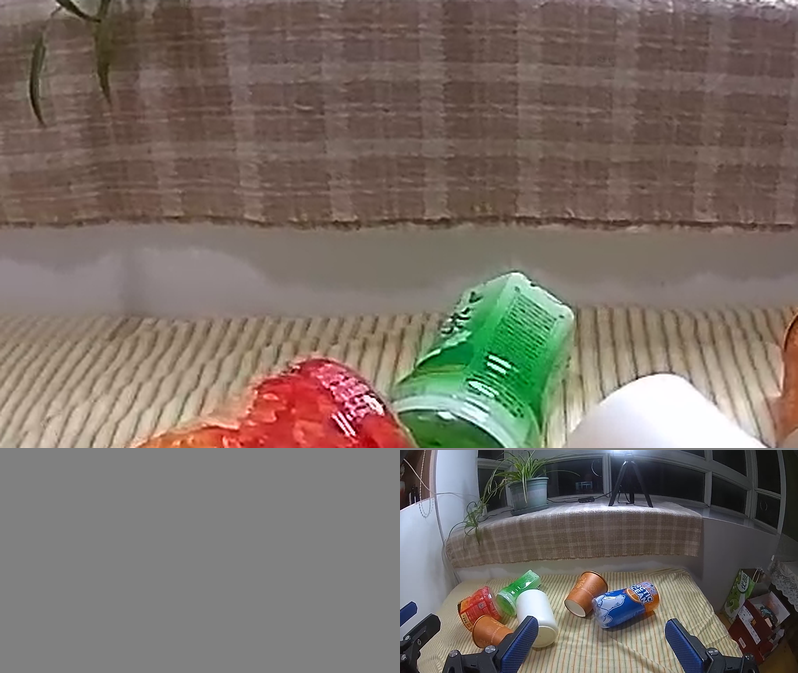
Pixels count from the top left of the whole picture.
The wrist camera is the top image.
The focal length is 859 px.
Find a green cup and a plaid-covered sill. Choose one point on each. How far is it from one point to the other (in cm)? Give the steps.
Green cup: pixel (489, 399), depth ~ 32.4 cm
Plaid-covered sill: pixel (482, 86), depth ~ 42.7 cm
Gap in the image plane ~ 14.2 cm
Depth gap = 42.7 - 32.4 = 10.3 cm
Straight-line distance = sqrt(gap in the image plane**2 + depth gap**2) = sqrt(14.2**2 + 10.3**2) = 17.5 cm
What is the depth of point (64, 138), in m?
0.42
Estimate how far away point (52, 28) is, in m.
0.40
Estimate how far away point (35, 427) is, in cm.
38.3
